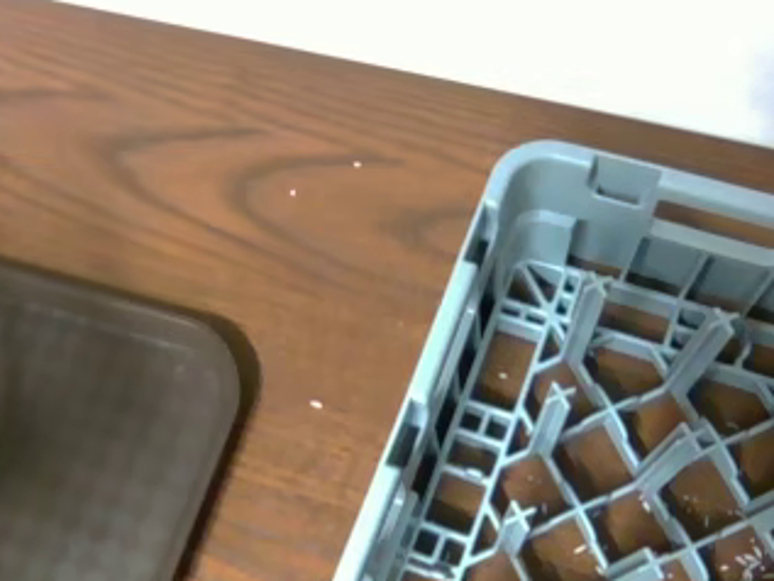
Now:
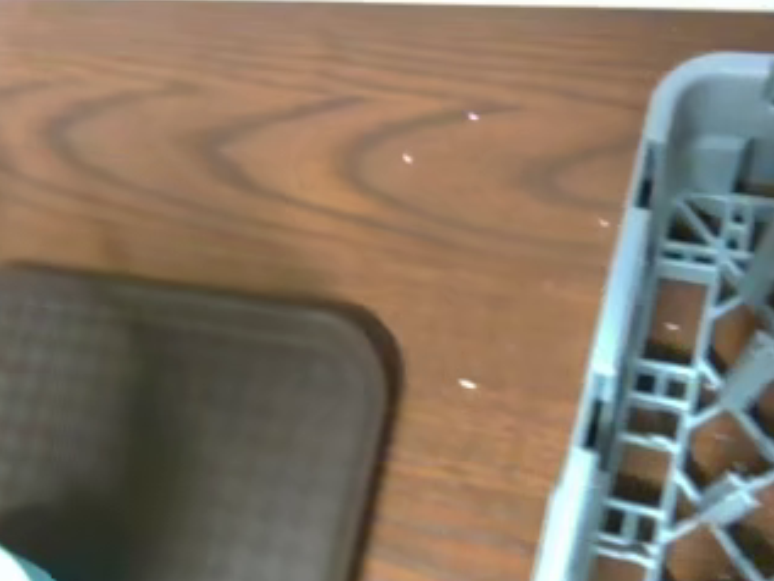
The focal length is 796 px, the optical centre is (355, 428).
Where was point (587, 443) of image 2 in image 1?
[395, 461]
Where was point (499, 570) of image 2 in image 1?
[319, 577]
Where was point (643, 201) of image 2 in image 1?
[476, 257]
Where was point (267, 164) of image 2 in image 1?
[162, 177]
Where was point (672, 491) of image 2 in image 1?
[480, 521]
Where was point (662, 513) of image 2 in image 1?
[469, 540]
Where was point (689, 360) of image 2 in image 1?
[512, 406]
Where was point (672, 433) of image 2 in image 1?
[489, 469]
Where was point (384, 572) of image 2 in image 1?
[214, 569]
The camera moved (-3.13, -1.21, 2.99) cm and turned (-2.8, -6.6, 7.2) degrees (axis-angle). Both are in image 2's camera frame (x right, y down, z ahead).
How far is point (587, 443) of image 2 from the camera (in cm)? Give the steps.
Same point in image 1: (395, 461)
Lens distortion: small
Corrected for the turn = (395, 461) rotated by (2.8, 6.6, -7.2) degrees = (489, 411)
Parallax in x = 489 - 587 = -98 px
Pixels from centre = 489 - 355 = 134 px
Depth = (focal length · move right - pixels from centre · move ahead) / parallax = (796 · (-3.13) - 134 · 2.99) / (-98) = (-2491.48 - 400.66) / (-98) = -2892.14 / (-98) = 29.5 cm
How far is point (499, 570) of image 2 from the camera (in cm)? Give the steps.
Same point in image 1: (319, 577)
Lens distortion: small
Corrected for the turn = (319, 577) rotated by (2.8, 6.6, -7.2) degrees = (427, 535)
Parallax in x = 427 - 499 = -72 px
Pixels from centre = 427 - 355 = 72 px
Depth = (focal length · move right - pixels from centre · move ahead) / parallax = (796 · (-3.13) - 72 · 2.99) / (-72) = (-2491.48 - 215.28) / (-72) = -2706.76 / (-72) = 37.6 cm
